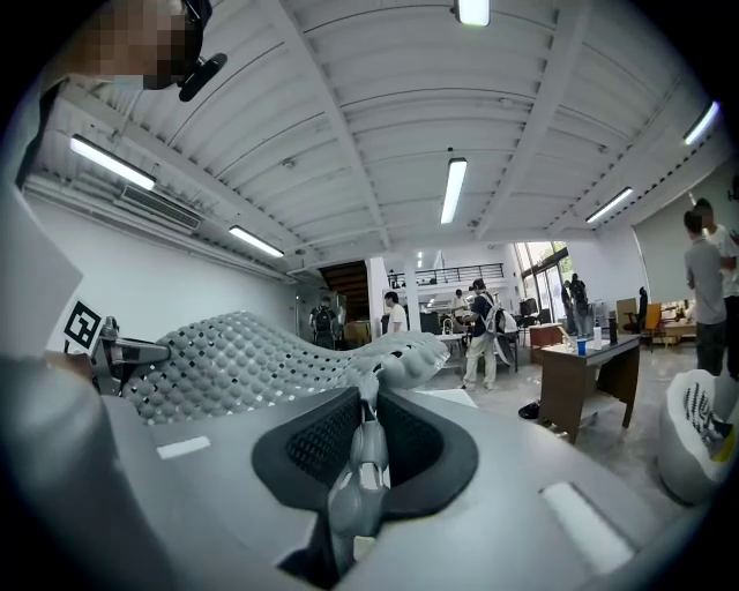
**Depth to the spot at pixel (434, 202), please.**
The camera is 2.40 metres from the spot at pixel (434, 202).

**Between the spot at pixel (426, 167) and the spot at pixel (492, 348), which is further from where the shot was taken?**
It would be the spot at pixel (492, 348).

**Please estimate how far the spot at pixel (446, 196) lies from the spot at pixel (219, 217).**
It's about 3.28 metres.

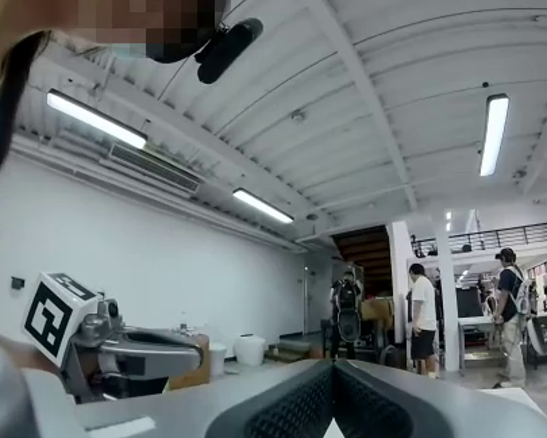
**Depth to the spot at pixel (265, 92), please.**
The camera is 1.81 metres from the spot at pixel (265, 92).

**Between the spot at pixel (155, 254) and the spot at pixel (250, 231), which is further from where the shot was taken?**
It would be the spot at pixel (250, 231).

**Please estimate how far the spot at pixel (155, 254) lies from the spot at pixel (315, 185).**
It's about 2.68 metres.

